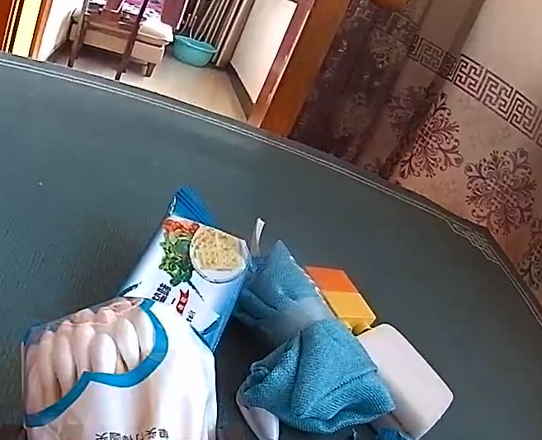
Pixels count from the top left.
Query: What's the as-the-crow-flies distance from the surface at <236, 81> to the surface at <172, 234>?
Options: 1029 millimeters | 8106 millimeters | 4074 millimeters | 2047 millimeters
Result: 4074 millimeters
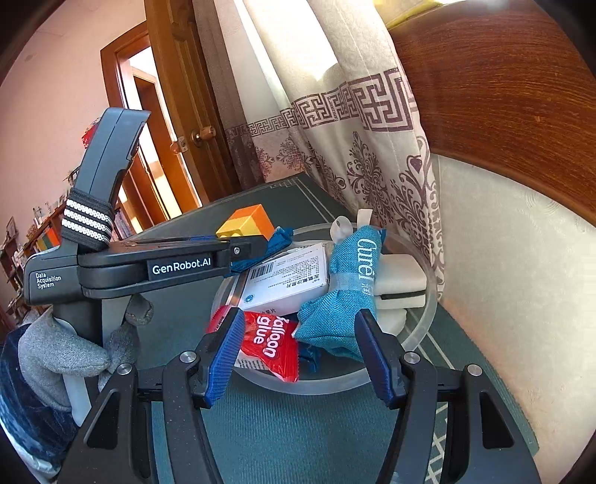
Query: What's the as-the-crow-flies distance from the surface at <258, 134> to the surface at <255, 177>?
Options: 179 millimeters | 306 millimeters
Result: 306 millimeters
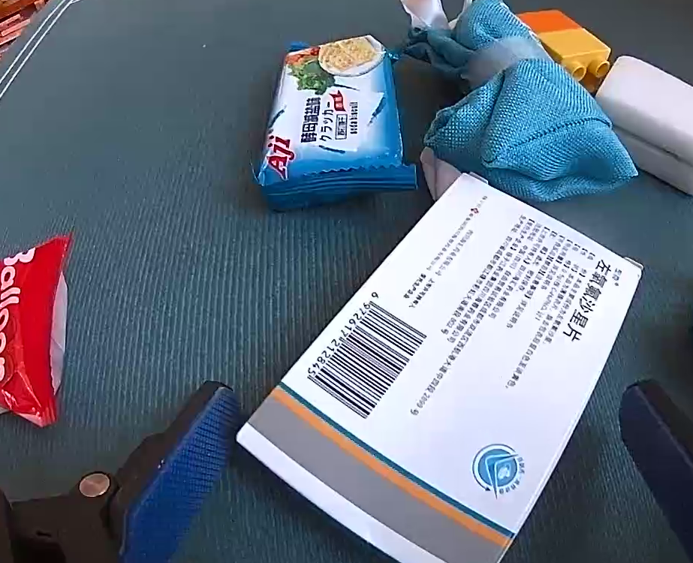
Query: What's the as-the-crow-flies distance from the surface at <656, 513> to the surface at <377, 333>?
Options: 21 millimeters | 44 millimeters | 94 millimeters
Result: 94 millimeters
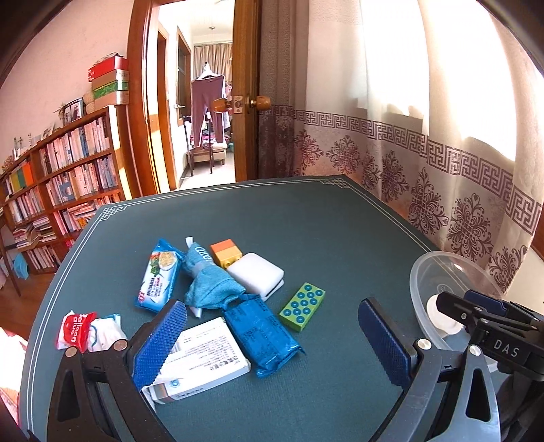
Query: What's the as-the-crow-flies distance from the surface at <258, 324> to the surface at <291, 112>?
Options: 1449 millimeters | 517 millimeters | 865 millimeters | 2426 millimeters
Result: 865 millimeters
